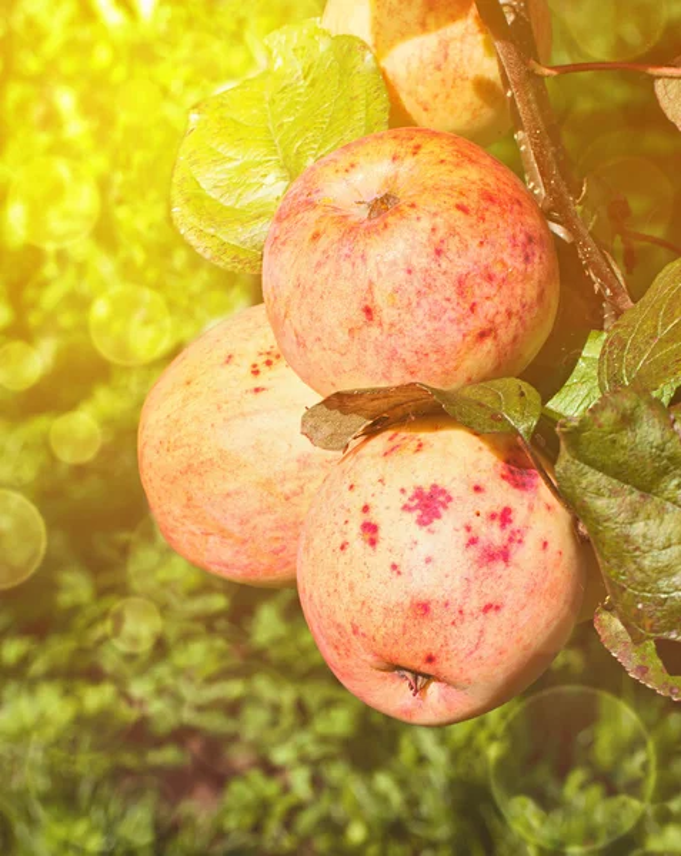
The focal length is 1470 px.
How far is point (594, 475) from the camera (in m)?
0.30
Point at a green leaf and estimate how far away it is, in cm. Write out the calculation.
Pixel: (271, 140)
Edge pixels: (186, 237), (354, 37)
Apparent size = √((354 − 186)² + (237 − 37)²) = 261 px
Physical size ≈ 7.1 cm
Depth = focal length × physical size ÷ apparent size = 1470 × 7.1 ÷ 261 = 40.0 cm
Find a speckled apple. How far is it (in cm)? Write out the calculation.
Pixel: (439, 572)
Edge pixels: (427, 418), (450, 721)
Apparent size = √((450 − 427)² + (721 − 418)²) = 304 px
Physical size ≈ 7.1 cm
Depth = focal length × physical size ÷ apparent size = 1470 × 7.1 ÷ 304 = 34.3 cm
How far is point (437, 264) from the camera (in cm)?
33.4
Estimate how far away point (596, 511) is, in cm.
30.0
